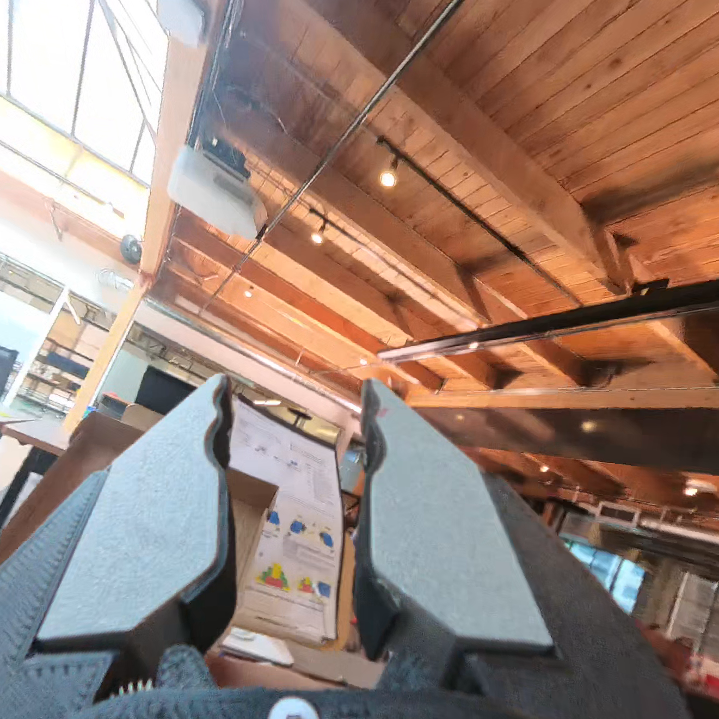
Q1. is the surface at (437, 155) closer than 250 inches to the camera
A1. Yes

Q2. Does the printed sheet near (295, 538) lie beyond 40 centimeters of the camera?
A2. Yes

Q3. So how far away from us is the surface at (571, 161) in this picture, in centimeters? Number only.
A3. 316.5

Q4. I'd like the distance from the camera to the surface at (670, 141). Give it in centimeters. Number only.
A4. 286.8

